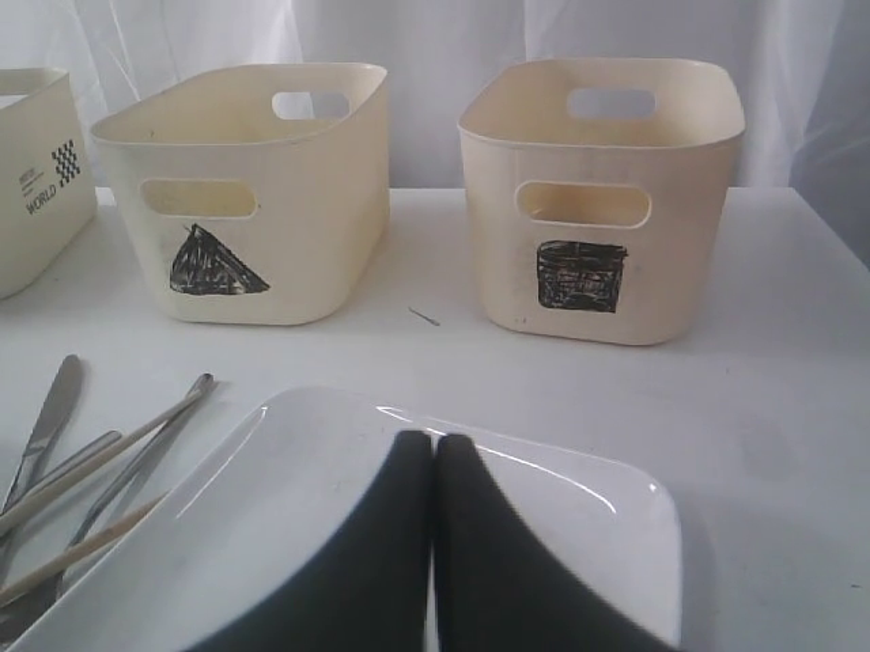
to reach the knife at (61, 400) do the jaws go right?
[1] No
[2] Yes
[1] No

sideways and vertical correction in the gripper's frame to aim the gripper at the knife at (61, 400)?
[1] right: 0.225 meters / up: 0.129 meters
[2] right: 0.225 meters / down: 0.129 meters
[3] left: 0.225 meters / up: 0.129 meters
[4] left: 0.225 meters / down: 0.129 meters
[4] left: 0.225 meters / down: 0.129 meters

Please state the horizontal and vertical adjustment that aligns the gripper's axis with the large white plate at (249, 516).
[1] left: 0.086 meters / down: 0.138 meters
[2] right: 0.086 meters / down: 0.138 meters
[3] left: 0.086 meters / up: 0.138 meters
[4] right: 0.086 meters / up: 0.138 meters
[1] left: 0.086 meters / down: 0.138 meters

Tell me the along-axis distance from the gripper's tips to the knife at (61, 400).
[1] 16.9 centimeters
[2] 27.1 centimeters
[2] 27.1 centimeters

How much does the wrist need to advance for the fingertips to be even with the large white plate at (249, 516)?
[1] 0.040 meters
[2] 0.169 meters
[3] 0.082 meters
[2] 0.169 meters

